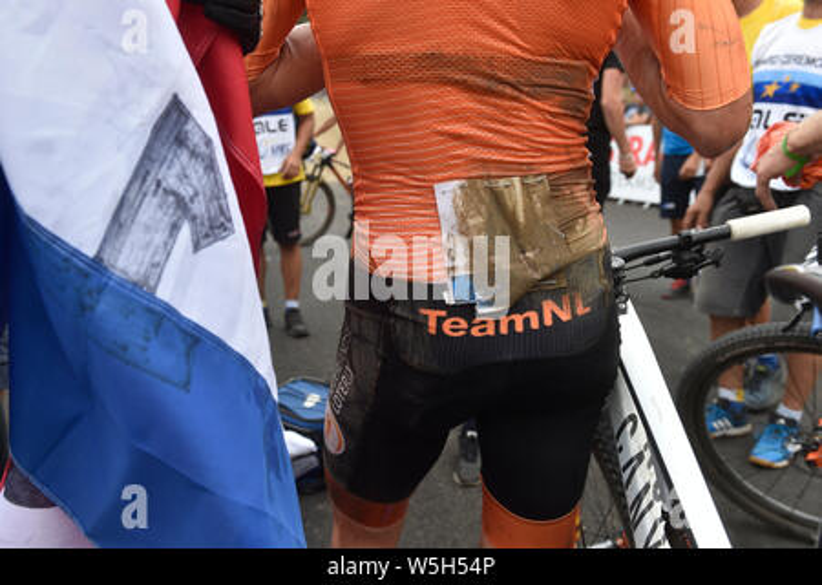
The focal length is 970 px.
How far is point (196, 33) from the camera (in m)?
1.06
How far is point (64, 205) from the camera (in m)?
0.93
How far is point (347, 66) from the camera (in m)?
1.16
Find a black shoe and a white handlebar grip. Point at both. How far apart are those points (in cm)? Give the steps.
Black shoe: pixel (468, 461), depth ≈ 229.3 cm
White handlebar grip: pixel (769, 222), depth ≈ 140.6 cm
Offset in the image plane ≈ 63.1 cm
Depth offset = 229.3 - 140.6 = 88.7 cm
Straight-line distance = √(offset in the image plane² + depth offset²) = √(63.1² + 88.7²) = 108.9 cm
